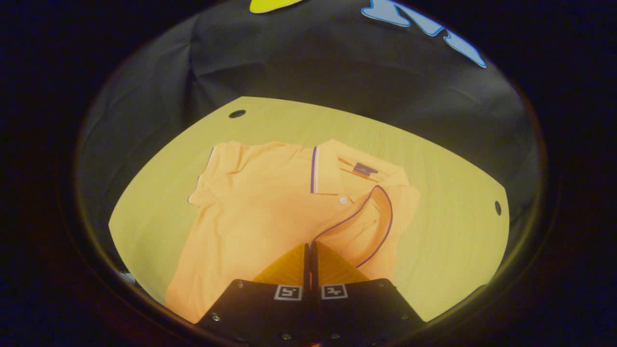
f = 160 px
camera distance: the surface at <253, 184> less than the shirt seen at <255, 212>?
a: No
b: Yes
a
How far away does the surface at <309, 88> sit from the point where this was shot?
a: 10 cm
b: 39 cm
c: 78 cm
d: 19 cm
b
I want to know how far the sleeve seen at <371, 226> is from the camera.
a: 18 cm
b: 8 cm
a
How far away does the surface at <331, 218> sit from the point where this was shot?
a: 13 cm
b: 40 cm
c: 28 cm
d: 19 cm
d
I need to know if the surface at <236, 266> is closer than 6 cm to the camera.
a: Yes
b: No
b
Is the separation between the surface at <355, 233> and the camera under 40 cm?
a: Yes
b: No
a
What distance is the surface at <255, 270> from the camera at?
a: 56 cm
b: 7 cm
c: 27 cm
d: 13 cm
d
